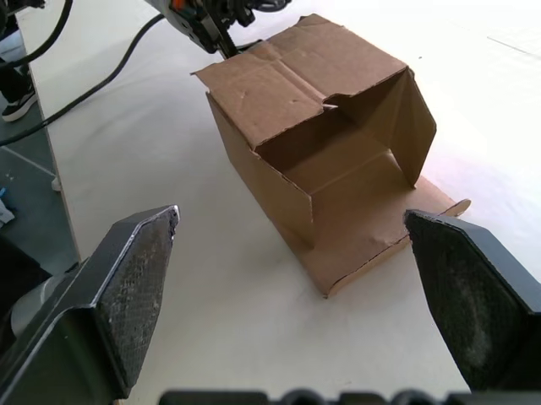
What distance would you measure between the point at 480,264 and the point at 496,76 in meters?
0.241

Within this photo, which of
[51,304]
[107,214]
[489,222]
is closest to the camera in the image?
[51,304]

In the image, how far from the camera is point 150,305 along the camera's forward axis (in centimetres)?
8.0

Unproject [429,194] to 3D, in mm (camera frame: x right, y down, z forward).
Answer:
(97, -5, 199)

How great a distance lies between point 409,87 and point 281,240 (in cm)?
11.4

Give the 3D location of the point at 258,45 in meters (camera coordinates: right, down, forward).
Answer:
(-0.009, -0.108, 0.226)

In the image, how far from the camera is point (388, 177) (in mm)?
216

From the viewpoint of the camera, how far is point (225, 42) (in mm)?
257

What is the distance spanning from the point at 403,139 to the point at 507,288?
0.159 metres

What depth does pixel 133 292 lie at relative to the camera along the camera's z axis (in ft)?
0.232

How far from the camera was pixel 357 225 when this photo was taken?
0.198 metres

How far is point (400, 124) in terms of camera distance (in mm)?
203

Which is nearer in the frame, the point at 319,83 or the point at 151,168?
the point at 319,83

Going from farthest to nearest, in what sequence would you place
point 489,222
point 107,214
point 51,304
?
point 107,214
point 489,222
point 51,304

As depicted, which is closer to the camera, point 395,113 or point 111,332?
point 111,332

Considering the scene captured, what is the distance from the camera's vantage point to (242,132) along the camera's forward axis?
0.178 meters

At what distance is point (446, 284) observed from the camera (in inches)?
3.11

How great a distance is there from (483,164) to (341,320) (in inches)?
5.20

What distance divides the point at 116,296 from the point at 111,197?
0.738ft

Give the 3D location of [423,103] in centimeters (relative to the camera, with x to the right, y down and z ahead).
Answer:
(8.2, -5.3, 17.5)

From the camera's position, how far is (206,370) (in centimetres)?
16.6

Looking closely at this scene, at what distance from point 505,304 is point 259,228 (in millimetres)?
160

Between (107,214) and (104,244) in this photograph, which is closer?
(104,244)
